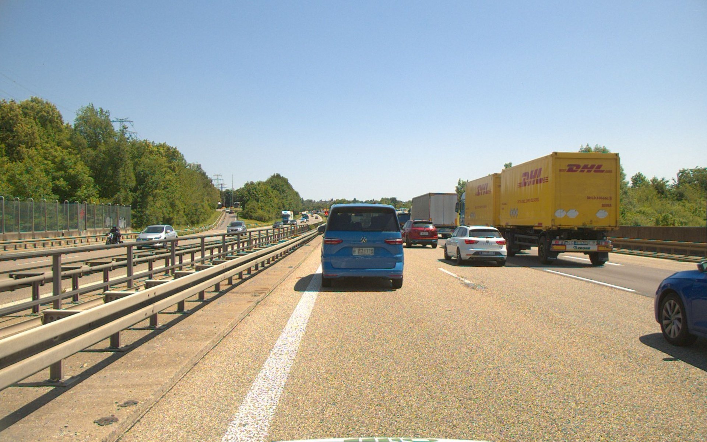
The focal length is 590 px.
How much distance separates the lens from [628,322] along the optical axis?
9.18m

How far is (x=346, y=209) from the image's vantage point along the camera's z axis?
42.4ft

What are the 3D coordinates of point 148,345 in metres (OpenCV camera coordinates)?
(-2.41, 1.40, 6.81)

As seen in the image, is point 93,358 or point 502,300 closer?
point 93,358

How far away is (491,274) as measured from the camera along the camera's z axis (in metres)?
17.3

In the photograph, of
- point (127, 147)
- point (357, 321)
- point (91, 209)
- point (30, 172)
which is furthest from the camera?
point (127, 147)

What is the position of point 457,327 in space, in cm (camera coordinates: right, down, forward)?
(140, 150, 853)

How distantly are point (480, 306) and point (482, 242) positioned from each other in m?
10.8

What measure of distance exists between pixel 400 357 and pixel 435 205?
47.3 meters

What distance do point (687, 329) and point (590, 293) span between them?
5.60 meters

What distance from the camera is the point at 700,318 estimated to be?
726 cm

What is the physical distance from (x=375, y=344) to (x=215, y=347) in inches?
74.6

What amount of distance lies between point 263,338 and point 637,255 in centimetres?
2572

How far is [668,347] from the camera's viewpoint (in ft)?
24.5

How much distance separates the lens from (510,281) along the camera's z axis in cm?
1546

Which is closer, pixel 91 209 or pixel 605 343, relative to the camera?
pixel 605 343

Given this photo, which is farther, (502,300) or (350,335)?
(502,300)

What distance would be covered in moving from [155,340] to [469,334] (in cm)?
402

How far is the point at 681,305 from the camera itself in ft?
25.2

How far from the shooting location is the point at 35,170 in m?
53.1

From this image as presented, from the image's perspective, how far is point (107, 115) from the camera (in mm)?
69000

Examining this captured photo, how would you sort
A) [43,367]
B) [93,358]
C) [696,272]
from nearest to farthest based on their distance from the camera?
[43,367] → [93,358] → [696,272]

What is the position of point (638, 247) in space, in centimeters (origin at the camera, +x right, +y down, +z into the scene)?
(1563, 159, 3331)
